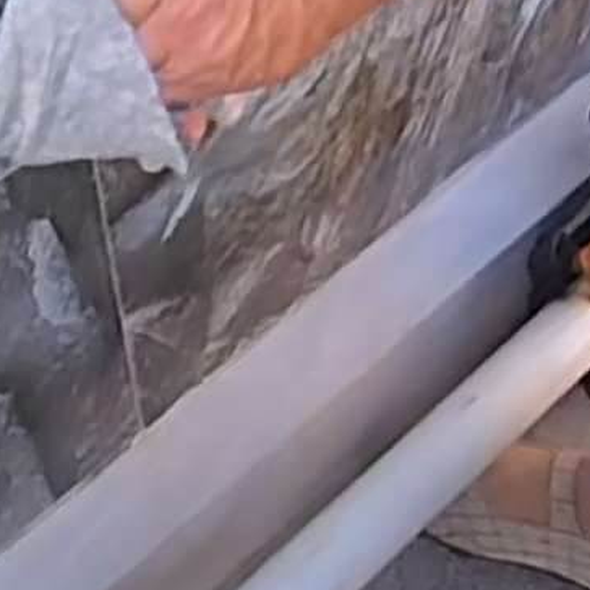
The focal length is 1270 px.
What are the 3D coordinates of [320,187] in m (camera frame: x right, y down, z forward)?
(0.013, -0.060, 0.717)

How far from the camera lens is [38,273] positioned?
1.836 feet

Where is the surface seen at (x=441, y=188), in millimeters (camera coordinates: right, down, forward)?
(95, -69, 848)

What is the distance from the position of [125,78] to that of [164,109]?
0.82 inches

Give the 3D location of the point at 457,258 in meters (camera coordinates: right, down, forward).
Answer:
(0.104, -0.023, 0.836)

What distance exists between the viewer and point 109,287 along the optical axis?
612 mm

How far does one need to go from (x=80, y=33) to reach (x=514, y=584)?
52.0cm

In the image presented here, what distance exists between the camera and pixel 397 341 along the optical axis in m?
0.820

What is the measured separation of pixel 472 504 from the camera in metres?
0.798

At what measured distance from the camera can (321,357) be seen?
2.590ft

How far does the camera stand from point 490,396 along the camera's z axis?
2.531 feet

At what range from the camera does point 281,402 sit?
2.553 feet

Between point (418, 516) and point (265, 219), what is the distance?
0.196 meters

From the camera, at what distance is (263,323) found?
30.33 inches

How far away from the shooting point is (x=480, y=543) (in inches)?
31.66
